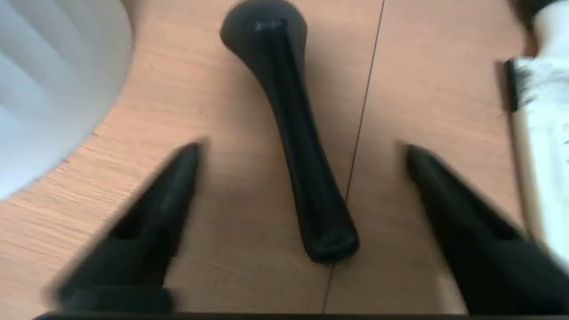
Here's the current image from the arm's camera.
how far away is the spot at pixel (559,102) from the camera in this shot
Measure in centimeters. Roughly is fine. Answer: 15 centimeters
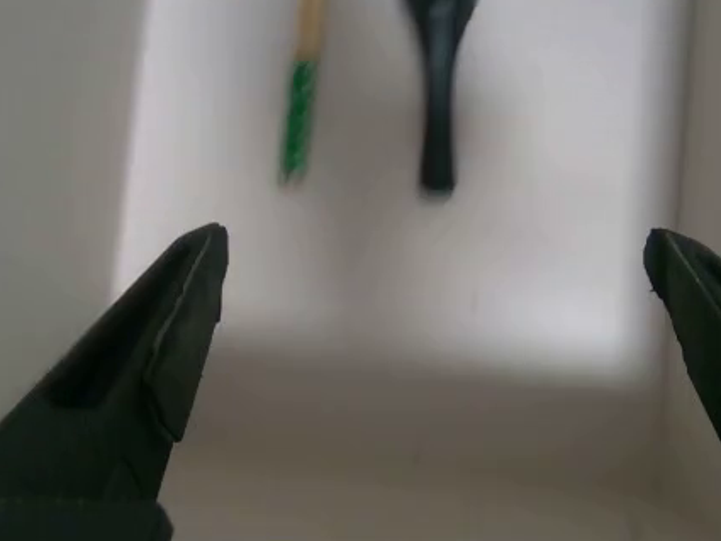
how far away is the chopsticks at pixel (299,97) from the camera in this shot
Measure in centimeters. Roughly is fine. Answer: 30 centimeters
